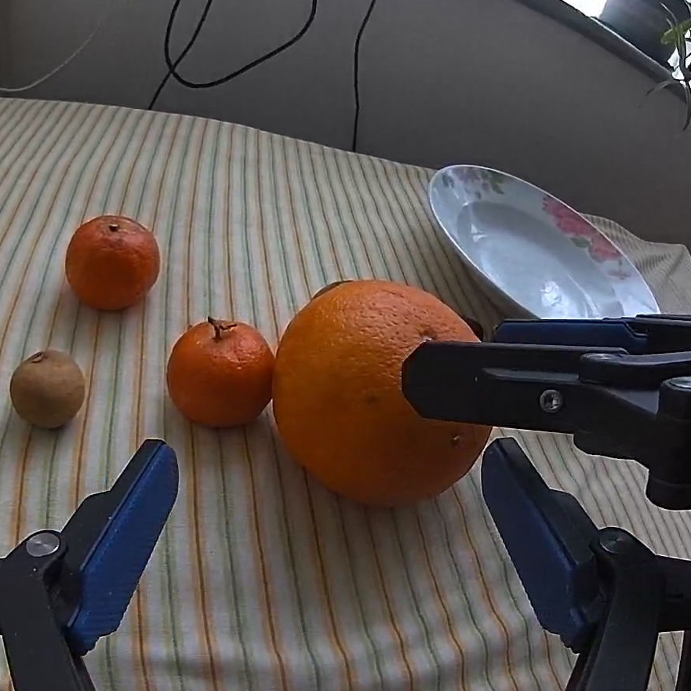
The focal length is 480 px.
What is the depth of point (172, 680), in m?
0.096
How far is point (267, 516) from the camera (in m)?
0.141
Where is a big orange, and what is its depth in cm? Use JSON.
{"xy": [347, 423], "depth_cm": 12.7}
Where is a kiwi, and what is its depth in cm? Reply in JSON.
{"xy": [47, 384], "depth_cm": 12.7}
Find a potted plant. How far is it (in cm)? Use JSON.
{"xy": [687, 2], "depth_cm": 35.6}
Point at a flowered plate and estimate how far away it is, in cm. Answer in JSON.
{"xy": [535, 253], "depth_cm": 31.9}
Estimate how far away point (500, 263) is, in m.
0.294
